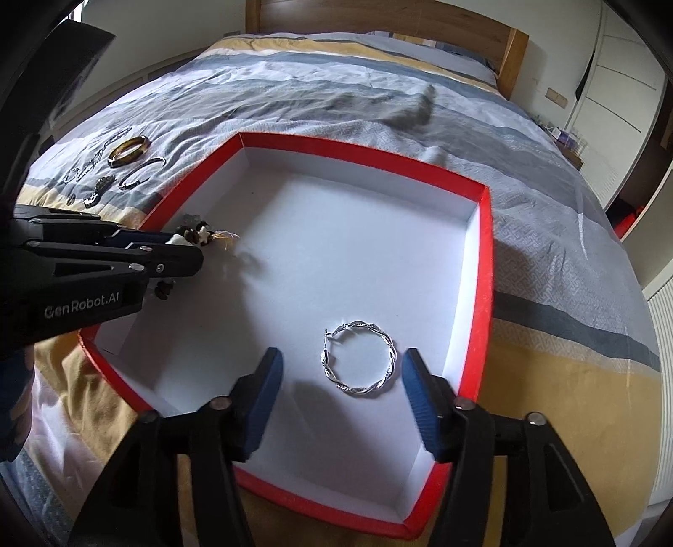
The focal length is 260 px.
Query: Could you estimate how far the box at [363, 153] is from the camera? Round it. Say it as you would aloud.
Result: seven inches
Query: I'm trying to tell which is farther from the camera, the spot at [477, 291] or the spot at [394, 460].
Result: the spot at [477, 291]
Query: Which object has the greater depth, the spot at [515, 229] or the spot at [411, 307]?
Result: the spot at [515, 229]
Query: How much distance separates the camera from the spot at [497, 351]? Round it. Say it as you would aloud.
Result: five inches
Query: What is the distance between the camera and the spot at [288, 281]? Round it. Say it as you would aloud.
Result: six inches
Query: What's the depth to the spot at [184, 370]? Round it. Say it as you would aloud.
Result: five inches
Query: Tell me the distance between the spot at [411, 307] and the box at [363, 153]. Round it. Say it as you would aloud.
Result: five inches
